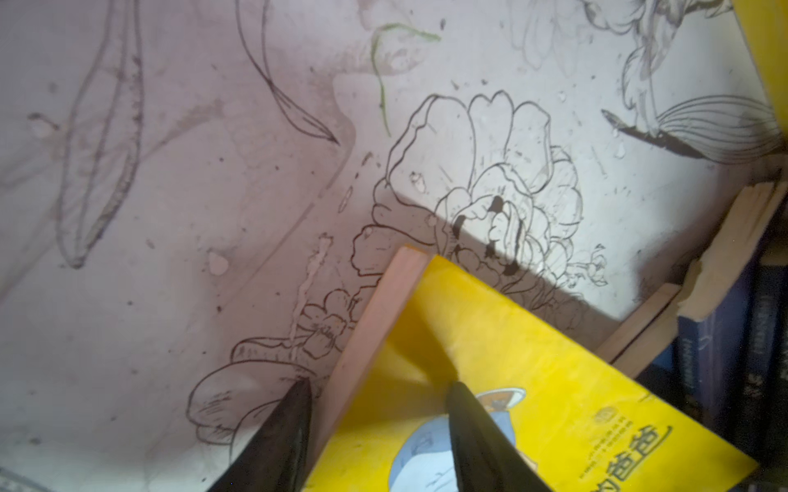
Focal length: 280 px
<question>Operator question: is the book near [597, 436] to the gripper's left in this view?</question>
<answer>no</answer>
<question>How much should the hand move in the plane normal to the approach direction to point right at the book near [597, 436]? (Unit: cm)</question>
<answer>Go 9.3 centimetres to the right and 3.3 centimetres down.</answer>
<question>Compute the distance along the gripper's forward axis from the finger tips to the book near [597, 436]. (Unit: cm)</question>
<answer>The book near [597, 436] is 0.7 centimetres ahead.</answer>
